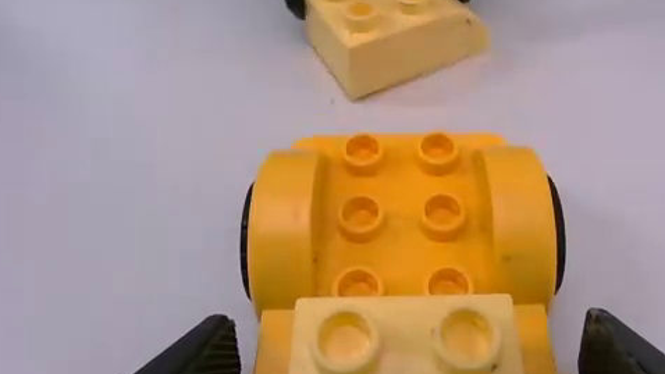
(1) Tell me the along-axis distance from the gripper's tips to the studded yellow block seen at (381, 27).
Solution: Around 81 mm to go.
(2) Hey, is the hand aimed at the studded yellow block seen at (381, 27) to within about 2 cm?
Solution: No
